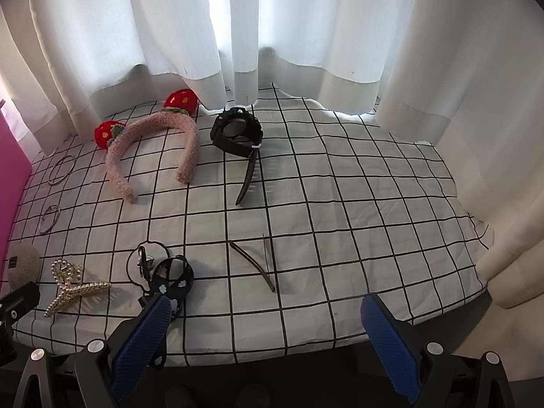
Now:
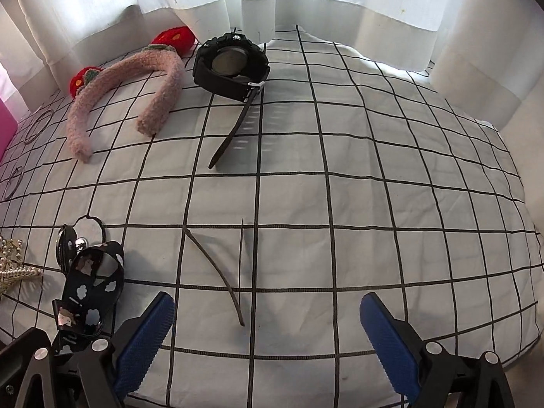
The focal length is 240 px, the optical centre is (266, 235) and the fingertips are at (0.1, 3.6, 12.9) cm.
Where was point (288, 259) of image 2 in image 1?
[292, 253]
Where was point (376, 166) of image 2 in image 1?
[336, 193]
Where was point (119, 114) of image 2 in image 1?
[151, 165]
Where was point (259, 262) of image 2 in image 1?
[276, 257]
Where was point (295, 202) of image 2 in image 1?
[291, 221]
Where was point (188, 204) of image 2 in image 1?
[226, 228]
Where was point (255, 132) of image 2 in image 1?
[259, 179]
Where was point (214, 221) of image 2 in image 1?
[245, 237]
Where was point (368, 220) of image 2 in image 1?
[334, 226]
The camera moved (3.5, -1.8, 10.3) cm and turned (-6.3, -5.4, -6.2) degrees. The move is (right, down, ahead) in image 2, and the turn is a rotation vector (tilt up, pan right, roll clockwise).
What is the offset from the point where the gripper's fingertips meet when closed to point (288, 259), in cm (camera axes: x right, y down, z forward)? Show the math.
In image 1: (292, 253)
Lens distortion: small
Corrected for the turn = (292, 253) rotated by (6.3, 5.4, 6.2) degrees = (314, 231)
Disparity in y = 231 - 259 = -28 px
Pixels from centre = 231 - 235 = -4 px
Depth = (focal length * move down - pixels from centre * move ahead) / disparity = (240 * (-1.8) - (-4) * 10.3) / (-28) = (-432 - (-41.2)) / (-28) = -390.8 / (-28) = 14.0 cm
Right of the camera = (x - centre x) * depth / focal length = (288 - 266) * 14.0 / 240 = 1.3 cm
Down from the camera = (y - centre y) * depth / focal length = (259 - 235) * 14.0 / 240 = 1.4 cm
Offset = (right, down, depth) - fingertips = (1.3, 1.4, 14.0) - (0.1, 3.6, 12.9) = (1.2, -2.2, 1.1) cm
Between the fingers? no
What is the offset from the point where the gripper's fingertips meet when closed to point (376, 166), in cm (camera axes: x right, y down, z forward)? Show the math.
In image 1: (336, 193)
Lens distortion: too large to triangulate
Depth by eye ~ 15.8 cm
Right of the camera ~ 8.1 cm
Down from the camera ~ -5.1 cm
Offset = (right, down, depth) - fingertips = (8.1, -5.1, 15.8) - (0.1, 3.6, 12.9) = (8.0, -8.7, 2.9) cm
Between the fingers? no
